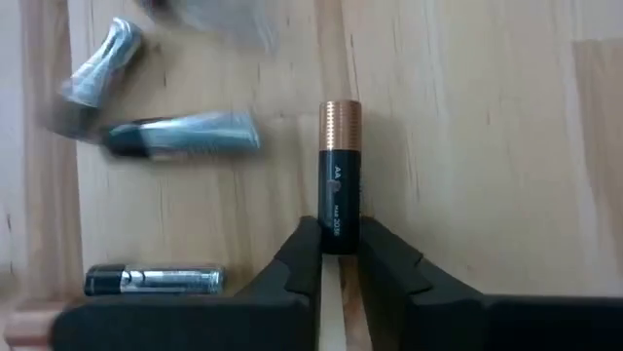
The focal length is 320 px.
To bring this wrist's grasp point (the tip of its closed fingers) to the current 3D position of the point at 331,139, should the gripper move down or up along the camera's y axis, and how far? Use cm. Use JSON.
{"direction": "up", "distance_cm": 3.1}

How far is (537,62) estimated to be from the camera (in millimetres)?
115

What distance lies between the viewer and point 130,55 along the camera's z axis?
0.106m

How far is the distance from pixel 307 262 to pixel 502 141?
0.289 ft

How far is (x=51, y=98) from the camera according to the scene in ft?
0.351

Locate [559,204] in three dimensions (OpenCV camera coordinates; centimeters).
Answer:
(9.0, 1.0, 11.4)

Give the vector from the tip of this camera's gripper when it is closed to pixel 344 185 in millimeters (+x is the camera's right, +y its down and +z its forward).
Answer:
(-1, -17, -15)

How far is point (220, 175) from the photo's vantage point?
10.9cm

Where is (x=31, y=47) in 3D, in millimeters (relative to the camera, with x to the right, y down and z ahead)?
(-97, -45, 107)

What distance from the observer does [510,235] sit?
0.113m

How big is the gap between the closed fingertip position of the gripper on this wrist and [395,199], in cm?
2.2

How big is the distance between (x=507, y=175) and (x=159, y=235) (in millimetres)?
126

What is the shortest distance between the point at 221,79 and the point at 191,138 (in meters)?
0.024

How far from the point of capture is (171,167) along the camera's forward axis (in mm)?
109

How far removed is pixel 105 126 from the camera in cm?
10.7

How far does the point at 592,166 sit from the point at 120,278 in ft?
0.554

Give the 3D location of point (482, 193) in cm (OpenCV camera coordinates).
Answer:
(6.1, 0.5, 11.3)

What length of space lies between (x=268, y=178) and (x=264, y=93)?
30mm

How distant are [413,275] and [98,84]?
4.56 inches

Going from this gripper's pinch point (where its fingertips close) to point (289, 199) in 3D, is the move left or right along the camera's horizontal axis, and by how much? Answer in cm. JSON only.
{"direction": "left", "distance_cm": 1.8}

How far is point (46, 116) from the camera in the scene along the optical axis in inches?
4.21

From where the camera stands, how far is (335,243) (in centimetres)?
9.4
